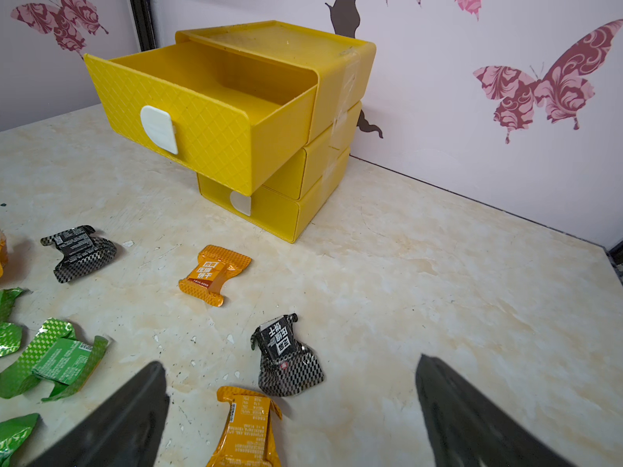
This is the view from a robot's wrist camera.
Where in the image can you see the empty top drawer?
<285, 122>
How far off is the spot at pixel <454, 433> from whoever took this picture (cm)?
About 8.5 centimeters
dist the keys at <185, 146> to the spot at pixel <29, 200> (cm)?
Not visible
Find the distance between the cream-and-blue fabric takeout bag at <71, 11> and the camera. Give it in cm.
Cream-and-blue fabric takeout bag not visible
